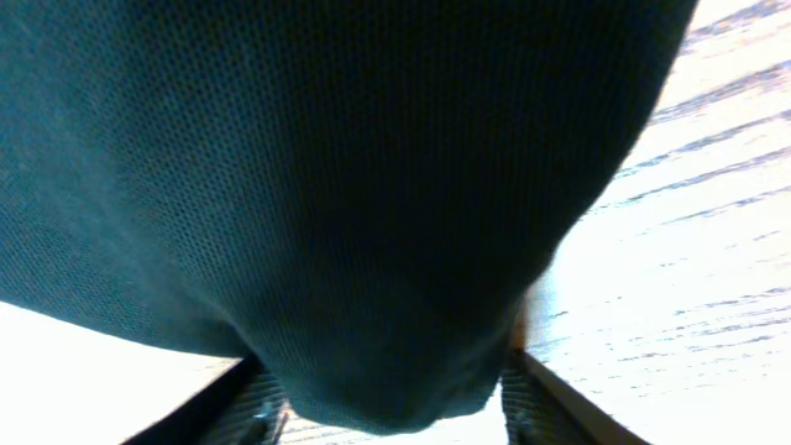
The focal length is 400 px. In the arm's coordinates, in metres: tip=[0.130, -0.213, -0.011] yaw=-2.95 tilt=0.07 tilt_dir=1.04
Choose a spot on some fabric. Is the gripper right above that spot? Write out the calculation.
Fabric: at (305, 172)
Spot straight below the gripper: (393, 366)
Offset right in the picture ≈ -0.011 m
Offset up in the picture ≈ 0.056 m
Picture right, in the arm's axes = (cos(yaw), sin(yaw)) = (cos(-2.95), sin(-2.95)) = (-0.982, -0.190)
Picture up, in the arm's axes = (-sin(yaw), cos(yaw)) = (0.190, -0.982)
Move = offset right × picture right + offset up × picture up = -0.011 × (-0.982, -0.190) + 0.056 × (0.190, -0.982) = (0.021, -0.053) m
Goal = tip + move = (0.130, -0.213) + (0.021, -0.053) = (0.151, -0.266) m
Distance to move = √(0.021² + (-0.053)²) = 0.057 m
Lined up (within 0.02 m)? 0.057 ≥ 0.02, so no
